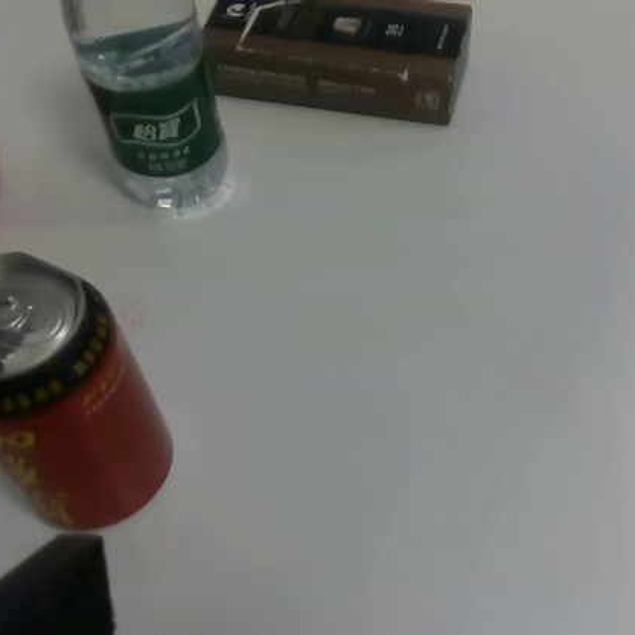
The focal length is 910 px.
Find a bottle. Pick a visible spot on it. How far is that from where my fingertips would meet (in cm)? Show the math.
Where the fingertips would meet: pixel (429, 607), depth: about 12.0 cm
Bottle: pixel (139, 46), depth: about 42.5 cm
Forward = object depth - fingertip depth = 42.5 - 12.0 = 30.5 cm
Right of the fingertips: about -12.1 cm
Down from the fingertips: about -18.0 cm
Total distance = sqrt(forward^2 + right^2 + down^2) = sqrt(30.5^2 + (-12.1)^2 + (-18.0)^2) = 37.4 cm
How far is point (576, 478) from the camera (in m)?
0.404
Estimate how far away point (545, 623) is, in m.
0.366
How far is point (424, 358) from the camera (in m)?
0.445
